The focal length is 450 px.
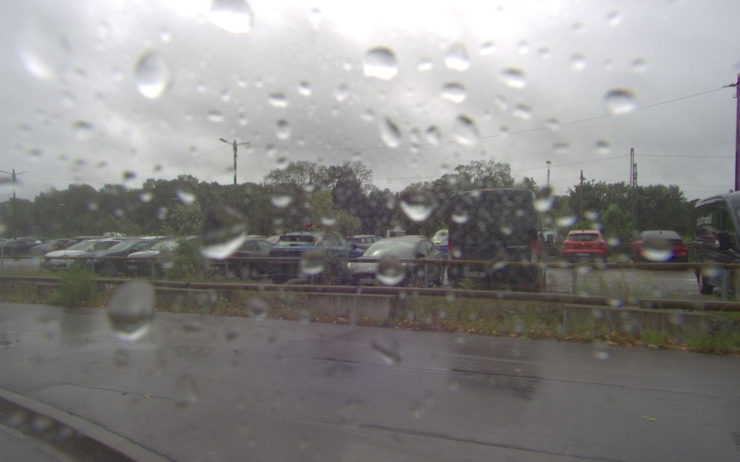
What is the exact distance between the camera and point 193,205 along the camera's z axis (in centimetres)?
1285

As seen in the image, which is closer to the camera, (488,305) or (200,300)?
(488,305)

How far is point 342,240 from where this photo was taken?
11.1 meters

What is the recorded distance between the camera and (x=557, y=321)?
21.4ft

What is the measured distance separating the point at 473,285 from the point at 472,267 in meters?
2.95

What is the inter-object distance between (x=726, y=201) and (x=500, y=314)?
267 inches

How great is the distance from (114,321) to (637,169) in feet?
192

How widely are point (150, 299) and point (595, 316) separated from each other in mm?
8612

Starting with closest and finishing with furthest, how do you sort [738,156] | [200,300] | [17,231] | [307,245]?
1. [200,300]
2. [307,245]
3. [738,156]
4. [17,231]

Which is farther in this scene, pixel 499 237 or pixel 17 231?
pixel 17 231

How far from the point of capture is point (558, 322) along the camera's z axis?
21.6 feet

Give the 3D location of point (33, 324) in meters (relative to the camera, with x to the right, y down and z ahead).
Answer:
(-5.83, 1.55, 7.54)

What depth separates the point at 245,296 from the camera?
28.6ft

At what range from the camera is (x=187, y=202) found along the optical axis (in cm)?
1308

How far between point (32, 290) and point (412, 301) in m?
9.75

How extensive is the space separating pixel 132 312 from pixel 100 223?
125ft

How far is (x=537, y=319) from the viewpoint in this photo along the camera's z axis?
6.19 meters

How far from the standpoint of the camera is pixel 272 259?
11839mm

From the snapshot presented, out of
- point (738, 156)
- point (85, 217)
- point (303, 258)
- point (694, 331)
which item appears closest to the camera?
point (694, 331)

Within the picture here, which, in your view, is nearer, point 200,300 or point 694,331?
point 694,331

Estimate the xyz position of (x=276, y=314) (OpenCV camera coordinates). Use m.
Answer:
(-1.67, 1.42, 7.88)

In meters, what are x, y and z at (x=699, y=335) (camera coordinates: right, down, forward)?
(3.96, 1.21, 5.54)

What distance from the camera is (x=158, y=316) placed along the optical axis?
7.92m
